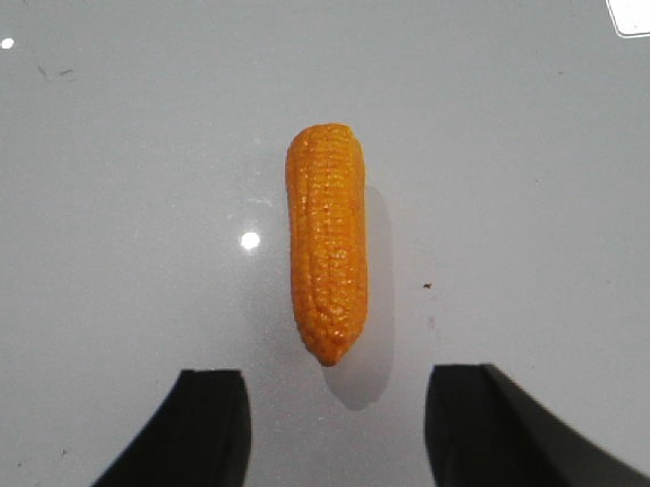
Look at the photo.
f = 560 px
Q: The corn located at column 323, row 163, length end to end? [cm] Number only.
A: 13.1
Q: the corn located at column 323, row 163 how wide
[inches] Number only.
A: 1.5
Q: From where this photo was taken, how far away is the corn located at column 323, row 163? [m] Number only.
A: 0.294
